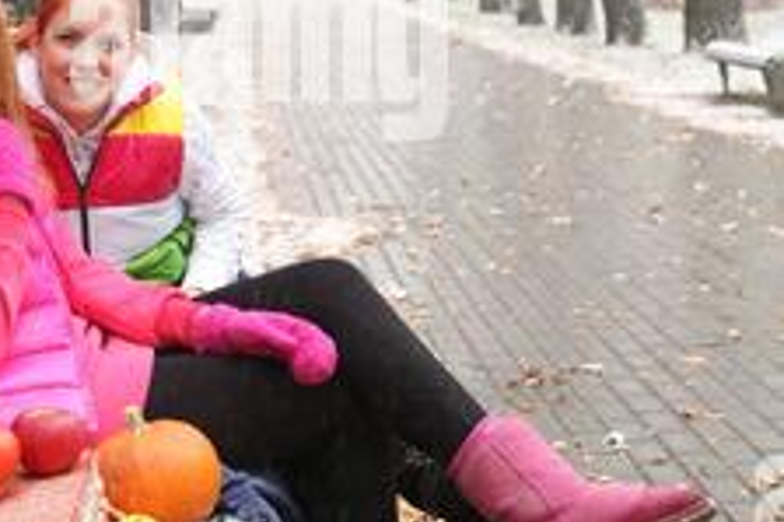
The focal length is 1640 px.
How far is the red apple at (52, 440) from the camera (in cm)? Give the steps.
Edge pixels: (15, 436), (93, 436)
Physical size ≈ 13.7 cm
Size in the image = 93 - 15 = 78 px
Distance from the camera = focal length * physical size / size in the image = 1640 * 13.7 / 78 = 288.1 cm
